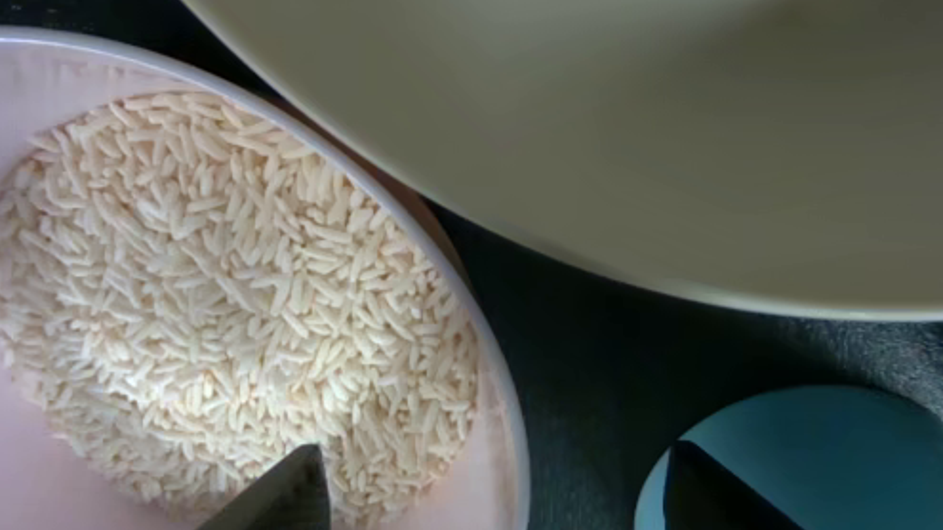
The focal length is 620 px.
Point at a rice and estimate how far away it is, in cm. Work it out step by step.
Pixel: (235, 325)
Opposite edges: (23, 161), (424, 489)
Apparent span = √((424 - 23)² + (489 - 161)²) = 518 px
True span ≈ 9.6 cm
Distance = focal length · true span / apparent span = 620 · 9.6 / 518 = 11.5 cm
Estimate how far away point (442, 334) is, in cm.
11.1
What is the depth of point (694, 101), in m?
0.10
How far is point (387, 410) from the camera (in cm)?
12.0
